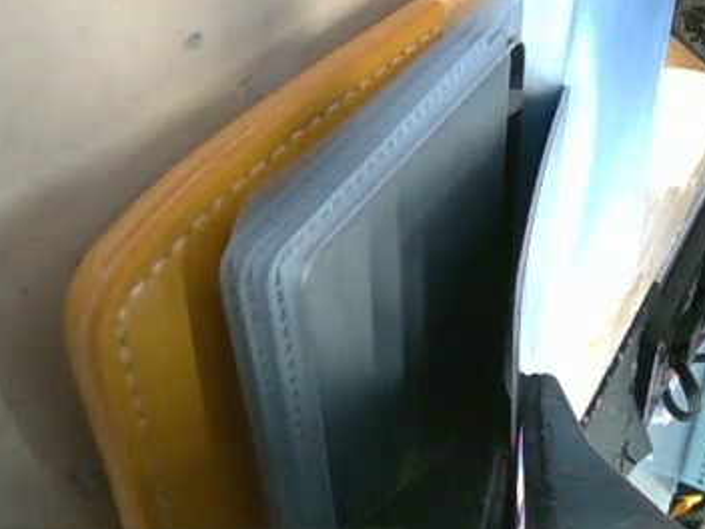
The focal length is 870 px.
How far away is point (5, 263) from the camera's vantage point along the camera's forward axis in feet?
0.226

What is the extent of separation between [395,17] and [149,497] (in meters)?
0.059

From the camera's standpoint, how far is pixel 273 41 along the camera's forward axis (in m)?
0.087

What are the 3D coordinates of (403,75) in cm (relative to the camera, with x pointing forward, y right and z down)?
(10.2, 0.6, -2.2)

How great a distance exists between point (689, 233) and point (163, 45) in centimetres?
36.9

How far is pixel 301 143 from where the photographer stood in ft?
0.292

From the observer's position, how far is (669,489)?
2.754 ft

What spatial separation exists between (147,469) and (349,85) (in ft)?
0.143

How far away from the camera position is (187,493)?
0.284ft

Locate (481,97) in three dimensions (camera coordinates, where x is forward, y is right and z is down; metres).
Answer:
(0.115, 0.017, -0.022)

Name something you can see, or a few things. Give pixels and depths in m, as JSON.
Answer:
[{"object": "light blue card", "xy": [601, 105], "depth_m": 0.164}]

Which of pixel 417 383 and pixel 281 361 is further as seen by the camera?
pixel 417 383

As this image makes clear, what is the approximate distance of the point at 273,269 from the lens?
0.254 ft

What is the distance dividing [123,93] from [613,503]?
0.198ft

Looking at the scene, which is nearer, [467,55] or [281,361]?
[281,361]

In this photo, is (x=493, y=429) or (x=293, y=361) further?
(x=493, y=429)

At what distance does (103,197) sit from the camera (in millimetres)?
75

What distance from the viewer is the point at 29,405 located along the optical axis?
0.075 metres
